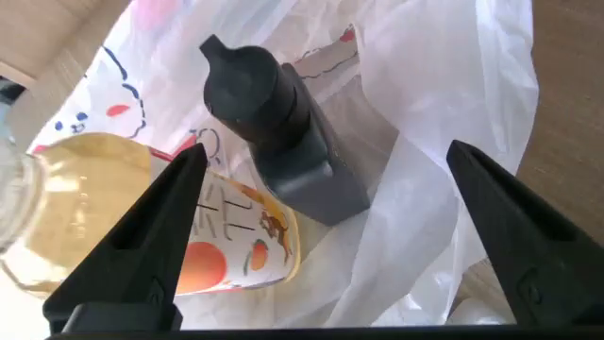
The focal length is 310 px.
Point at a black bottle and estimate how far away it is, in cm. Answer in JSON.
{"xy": [260, 102], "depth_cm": 10.2}
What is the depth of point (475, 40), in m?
0.16
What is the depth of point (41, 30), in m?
0.43
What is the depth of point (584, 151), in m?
0.18
